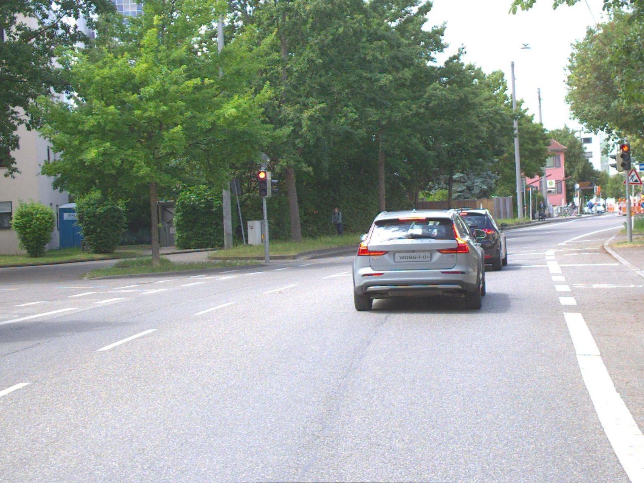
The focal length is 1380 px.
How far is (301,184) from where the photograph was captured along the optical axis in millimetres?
57332

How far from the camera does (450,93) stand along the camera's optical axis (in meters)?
64.6

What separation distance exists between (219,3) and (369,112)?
64.1ft

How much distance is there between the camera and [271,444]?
8.82 meters

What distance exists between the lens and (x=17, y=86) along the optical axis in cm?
4872

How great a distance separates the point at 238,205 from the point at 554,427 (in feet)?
151

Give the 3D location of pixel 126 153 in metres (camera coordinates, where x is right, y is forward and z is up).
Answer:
(-5.91, 41.71, 2.65)

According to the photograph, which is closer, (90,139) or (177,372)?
(177,372)

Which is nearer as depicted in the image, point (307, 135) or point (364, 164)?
point (307, 135)

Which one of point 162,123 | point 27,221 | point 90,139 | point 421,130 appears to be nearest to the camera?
point 90,139

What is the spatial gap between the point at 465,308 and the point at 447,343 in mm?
5247

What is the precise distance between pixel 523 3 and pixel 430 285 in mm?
4943

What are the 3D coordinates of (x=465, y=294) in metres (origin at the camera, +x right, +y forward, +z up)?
(2.07, 19.86, -0.75)

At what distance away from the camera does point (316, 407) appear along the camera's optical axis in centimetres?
1057

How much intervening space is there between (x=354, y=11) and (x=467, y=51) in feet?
41.2

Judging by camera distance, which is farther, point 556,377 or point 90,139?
point 90,139

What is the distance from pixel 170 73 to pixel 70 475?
3448 centimetres

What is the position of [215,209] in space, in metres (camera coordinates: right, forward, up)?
(-4.87, 62.81, 1.44)

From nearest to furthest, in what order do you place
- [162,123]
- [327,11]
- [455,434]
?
[455,434] → [162,123] → [327,11]

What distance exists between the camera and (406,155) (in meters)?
75.9

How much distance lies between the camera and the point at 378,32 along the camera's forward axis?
180 feet

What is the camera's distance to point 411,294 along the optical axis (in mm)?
19690

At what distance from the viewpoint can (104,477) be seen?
8.01 meters
